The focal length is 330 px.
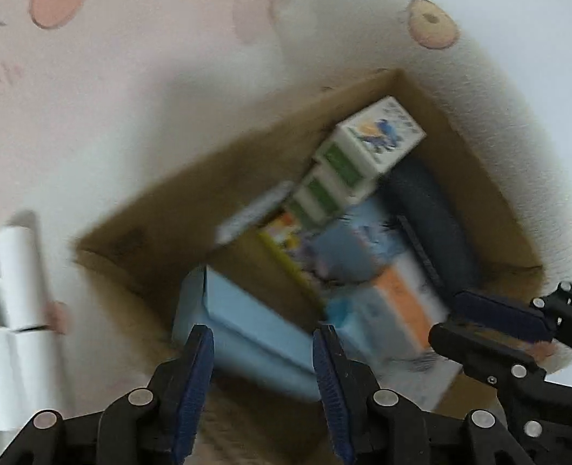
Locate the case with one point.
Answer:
(248, 334)

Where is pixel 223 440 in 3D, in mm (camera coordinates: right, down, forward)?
(-30, 102, 139)

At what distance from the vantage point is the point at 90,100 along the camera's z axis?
349 millimetres

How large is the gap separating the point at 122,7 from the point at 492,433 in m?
0.474

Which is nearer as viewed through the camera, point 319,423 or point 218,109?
point 319,423

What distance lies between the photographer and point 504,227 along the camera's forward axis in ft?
0.973

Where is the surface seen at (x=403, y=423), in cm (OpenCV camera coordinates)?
(3.0, 4.7, 6.9)

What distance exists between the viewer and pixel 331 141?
28.0cm

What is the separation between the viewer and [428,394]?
0.827 ft

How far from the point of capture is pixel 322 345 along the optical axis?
4.38 inches

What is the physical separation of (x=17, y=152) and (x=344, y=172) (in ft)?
1.267

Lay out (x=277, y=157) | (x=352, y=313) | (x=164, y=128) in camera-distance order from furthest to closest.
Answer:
(x=164, y=128) → (x=352, y=313) → (x=277, y=157)

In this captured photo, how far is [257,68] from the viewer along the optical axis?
449 millimetres

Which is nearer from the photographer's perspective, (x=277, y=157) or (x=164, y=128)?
(x=277, y=157)

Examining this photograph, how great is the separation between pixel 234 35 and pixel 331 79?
6.52 inches

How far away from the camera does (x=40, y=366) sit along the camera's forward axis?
0.239 m

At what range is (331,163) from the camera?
29.6 centimetres

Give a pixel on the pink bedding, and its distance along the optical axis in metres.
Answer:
(102, 52), 0.325 metres
